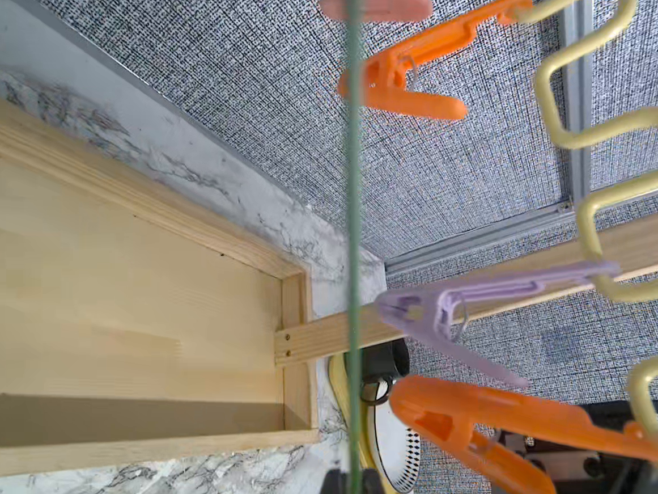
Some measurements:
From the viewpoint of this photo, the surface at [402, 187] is 75.2cm away.
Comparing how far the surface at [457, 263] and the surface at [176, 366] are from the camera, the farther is the surface at [457, 263].
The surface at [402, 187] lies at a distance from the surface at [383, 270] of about 27.4cm.
